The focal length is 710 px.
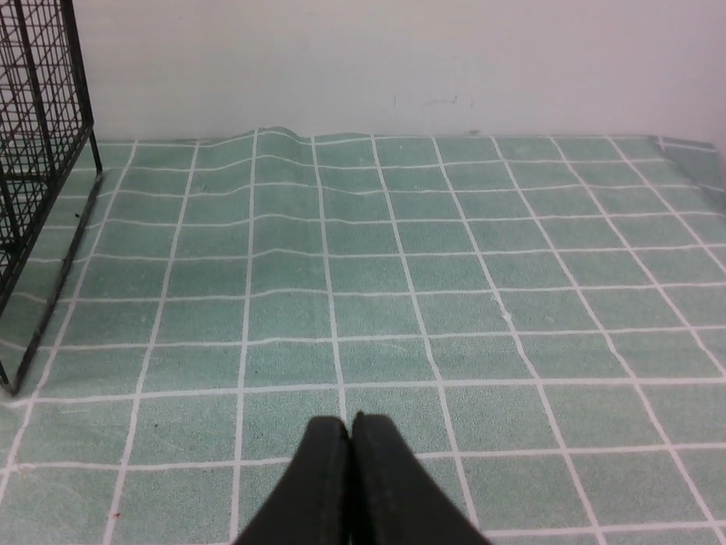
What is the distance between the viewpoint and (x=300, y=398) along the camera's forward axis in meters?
0.341

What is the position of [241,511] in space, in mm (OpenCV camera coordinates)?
(-50, 98, 288)

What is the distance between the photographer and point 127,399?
0.336 m

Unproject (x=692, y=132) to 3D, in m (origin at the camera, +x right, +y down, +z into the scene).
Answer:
(0.276, -0.117, 0.616)

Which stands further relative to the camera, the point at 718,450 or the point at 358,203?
the point at 358,203

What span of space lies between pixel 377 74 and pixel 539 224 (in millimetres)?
182

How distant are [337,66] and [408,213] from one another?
0.481ft

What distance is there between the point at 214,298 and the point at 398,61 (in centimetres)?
26.4

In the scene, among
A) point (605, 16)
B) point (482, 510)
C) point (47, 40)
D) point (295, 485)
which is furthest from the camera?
point (605, 16)

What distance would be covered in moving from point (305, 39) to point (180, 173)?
0.140 m

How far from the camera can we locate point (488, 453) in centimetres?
31.8

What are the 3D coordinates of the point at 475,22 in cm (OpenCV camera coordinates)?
(8.5, -19.0, 54.8)

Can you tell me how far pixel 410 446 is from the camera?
0.319m

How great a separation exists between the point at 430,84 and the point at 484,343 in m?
0.269

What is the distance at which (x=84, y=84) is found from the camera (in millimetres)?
478

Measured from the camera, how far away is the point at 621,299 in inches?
16.55

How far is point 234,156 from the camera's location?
0.544 meters

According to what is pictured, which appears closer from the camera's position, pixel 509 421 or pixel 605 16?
pixel 509 421

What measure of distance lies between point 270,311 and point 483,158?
0.254m

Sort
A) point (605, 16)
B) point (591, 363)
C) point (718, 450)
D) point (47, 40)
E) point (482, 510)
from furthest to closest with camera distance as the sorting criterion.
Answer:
point (605, 16), point (47, 40), point (591, 363), point (718, 450), point (482, 510)

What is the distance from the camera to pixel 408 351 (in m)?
0.372

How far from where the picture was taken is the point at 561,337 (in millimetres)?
388

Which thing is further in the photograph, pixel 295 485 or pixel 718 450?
pixel 718 450
